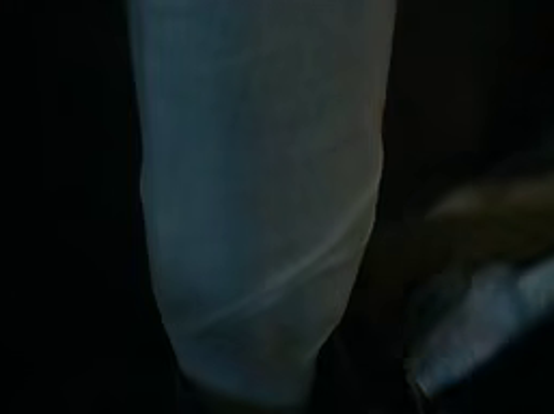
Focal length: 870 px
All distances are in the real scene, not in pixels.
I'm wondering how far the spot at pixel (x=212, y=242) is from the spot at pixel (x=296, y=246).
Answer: ~0.007 metres
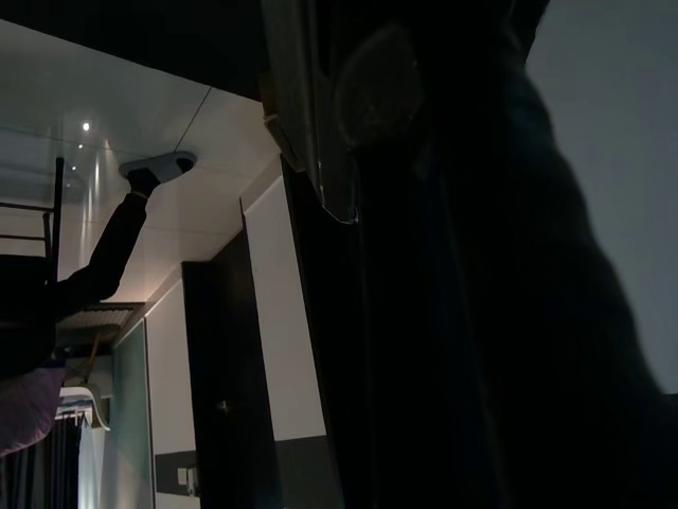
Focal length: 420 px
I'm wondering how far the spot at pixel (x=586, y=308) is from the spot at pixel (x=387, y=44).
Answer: ~0.057 metres
